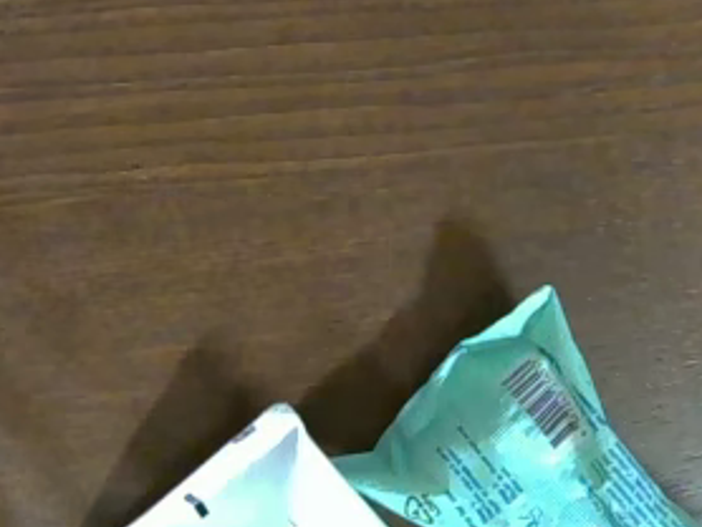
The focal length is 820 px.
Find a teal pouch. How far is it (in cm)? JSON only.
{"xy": [498, 465], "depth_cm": 21.4}
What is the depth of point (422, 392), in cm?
22.9
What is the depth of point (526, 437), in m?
0.22
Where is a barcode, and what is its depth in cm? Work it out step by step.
Position in the image: (539, 392)
Endpoints: (519, 368), (572, 435)
Size in the image = √((572 - 519)² + (435 - 368)²) = 85 px
Actual size ≈ 2.3 cm
Distance from the camera = focal length × actual size / size in the image = 820 × 2.3 / 85 = 22.2 cm
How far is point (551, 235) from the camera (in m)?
0.24
